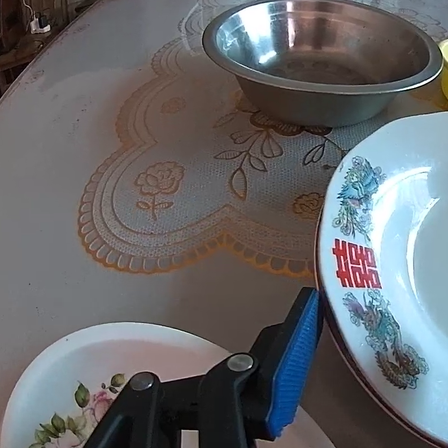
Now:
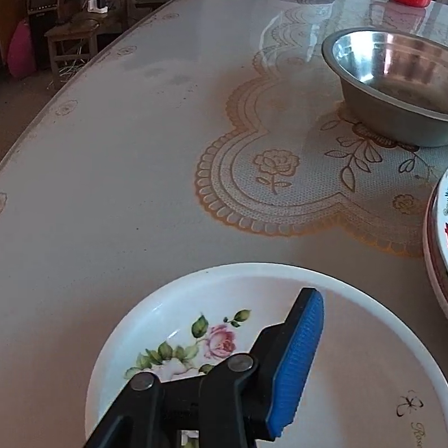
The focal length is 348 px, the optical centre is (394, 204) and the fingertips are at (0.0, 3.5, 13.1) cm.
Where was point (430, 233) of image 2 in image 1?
[317, 255]
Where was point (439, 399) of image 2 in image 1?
out of view
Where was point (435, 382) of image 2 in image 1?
out of view
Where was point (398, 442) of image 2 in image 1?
out of view
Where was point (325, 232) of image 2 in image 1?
[209, 258]
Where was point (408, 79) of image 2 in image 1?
[318, 48]
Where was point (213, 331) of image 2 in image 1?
[95, 399]
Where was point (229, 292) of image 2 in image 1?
[94, 359]
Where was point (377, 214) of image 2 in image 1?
[272, 226]
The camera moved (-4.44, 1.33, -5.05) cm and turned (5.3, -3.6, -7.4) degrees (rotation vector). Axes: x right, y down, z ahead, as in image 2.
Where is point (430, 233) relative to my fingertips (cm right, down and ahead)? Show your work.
Match in image 1: (317, 255)
Lens distortion: small
Without the rotation = (317, 255) rotated by (-5.3, 3.6, 7.4) degrees = (331, 278)
Parallax in x = 331 - 430 = -99 px
Pixels from centre = 331 - 394 = -63 px
Depth = (focal length × move right - pixels from centre × move ahead) / parallax = (348 × (-4.44) - (-63) × (-5.05)) / (-99) = (-1545.12 - 318.15) / (-99) = -1863.27 / (-99) = 18.8 cm
Right of the camera = (x - centre x) × depth / focal length = (430 - 394) × 18.8 / 348 = 1.9 cm
Down from the camera = (y - centre y) × depth / focal length = (233 - 204) × 18.8 / 348 = 1.6 cm
Offset = (right, down, depth) - fingertips = (1.9, 1.6, 18.8) - (0.0, 3.5, 13.1) = (1.9, -1.9, 5.7) cm
Would closing now pinch that exact spot? no
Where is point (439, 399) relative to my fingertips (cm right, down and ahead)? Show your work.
Match in image 1: out of view, so can't triangulate
Estimated depth ≈ 12.8 cm
Right of the camera ≈ 1.9 cm
Down from the camera ≈ 8.2 cm
Offset = (right, down, depth) - fingertips = (1.9, 8.2, 12.8) - (0.0, 3.5, 13.1) = (1.9, 4.7, -0.3) cm
Would closing now pinch that exact spot? no
